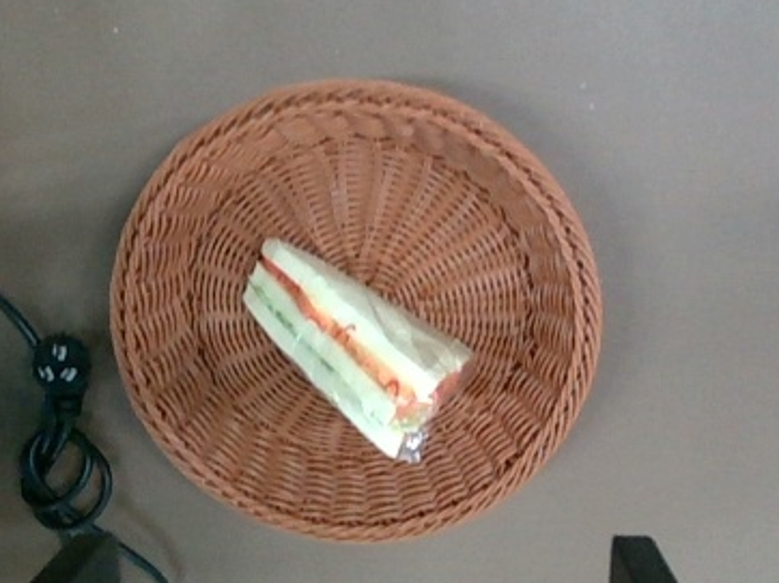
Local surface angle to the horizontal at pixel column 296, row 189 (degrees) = 5
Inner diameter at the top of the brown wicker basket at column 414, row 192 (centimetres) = 27.5
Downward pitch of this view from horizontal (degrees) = 72
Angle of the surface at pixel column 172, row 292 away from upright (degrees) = 31
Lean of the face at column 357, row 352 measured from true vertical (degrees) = 48
